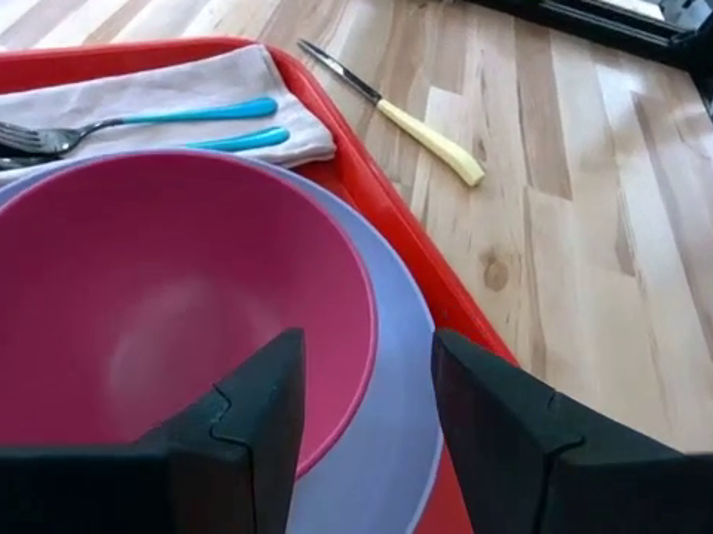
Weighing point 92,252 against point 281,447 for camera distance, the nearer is point 281,447.
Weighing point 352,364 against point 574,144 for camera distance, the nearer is point 352,364.
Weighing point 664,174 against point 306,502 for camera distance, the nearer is point 306,502.
